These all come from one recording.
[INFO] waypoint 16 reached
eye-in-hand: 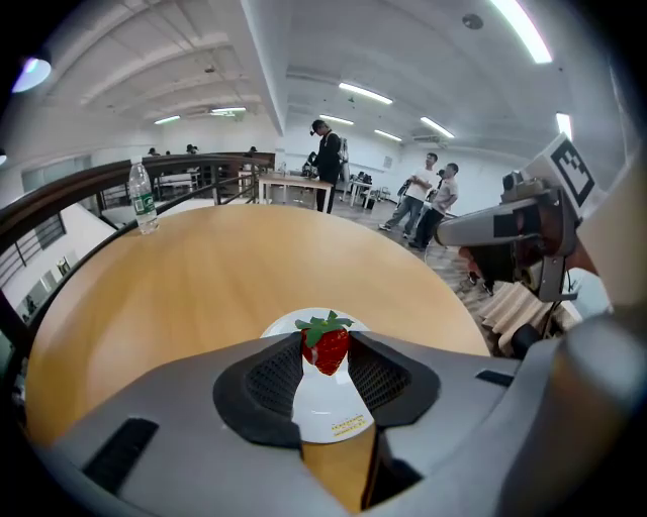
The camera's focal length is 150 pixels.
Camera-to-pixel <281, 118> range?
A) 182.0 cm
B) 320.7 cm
B)
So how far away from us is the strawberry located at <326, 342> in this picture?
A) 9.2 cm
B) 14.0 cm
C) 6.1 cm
A)
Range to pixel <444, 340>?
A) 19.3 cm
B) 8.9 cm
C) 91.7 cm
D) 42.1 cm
A)
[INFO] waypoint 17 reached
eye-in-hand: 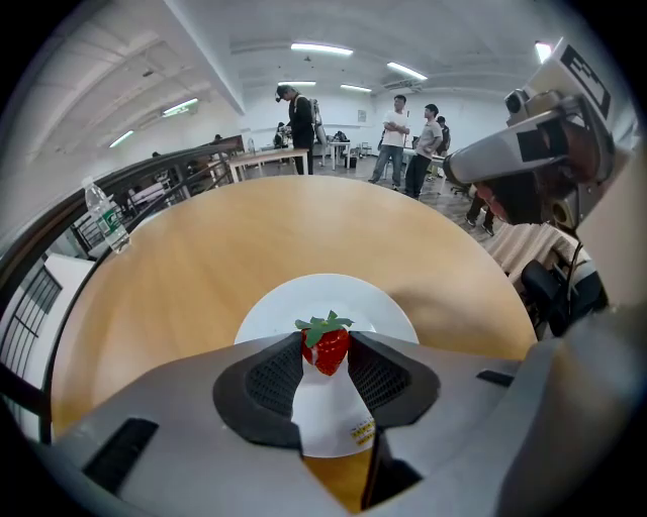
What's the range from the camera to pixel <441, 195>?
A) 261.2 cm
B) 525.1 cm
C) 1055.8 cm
A)
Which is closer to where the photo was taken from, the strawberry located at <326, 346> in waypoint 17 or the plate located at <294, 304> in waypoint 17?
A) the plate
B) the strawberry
B)
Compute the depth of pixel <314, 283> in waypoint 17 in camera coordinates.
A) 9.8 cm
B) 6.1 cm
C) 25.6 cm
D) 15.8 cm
D)
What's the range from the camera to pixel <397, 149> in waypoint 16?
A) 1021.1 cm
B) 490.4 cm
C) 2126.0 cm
B)
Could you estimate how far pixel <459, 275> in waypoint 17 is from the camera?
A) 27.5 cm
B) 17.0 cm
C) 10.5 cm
B)
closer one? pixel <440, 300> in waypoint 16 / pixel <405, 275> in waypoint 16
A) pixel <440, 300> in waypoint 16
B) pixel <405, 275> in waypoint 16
A)
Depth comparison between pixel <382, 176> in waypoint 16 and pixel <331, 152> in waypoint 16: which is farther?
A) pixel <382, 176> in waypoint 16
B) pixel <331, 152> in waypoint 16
A)
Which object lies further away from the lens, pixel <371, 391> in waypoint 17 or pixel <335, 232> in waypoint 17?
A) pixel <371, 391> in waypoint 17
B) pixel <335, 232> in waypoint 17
B)
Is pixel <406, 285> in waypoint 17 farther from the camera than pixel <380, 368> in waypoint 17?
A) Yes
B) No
A)
